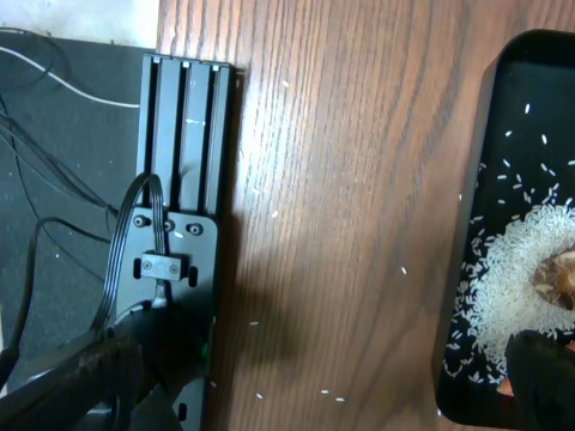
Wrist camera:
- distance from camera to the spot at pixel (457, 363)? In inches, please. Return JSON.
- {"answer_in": 11.7}
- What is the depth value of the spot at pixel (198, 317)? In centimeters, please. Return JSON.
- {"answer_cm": 28.2}
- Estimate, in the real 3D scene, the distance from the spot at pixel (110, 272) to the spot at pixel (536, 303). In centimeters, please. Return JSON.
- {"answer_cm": 31.7}
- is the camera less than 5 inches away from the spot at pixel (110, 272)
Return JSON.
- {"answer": false}
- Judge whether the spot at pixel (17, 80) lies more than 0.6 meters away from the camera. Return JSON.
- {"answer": false}
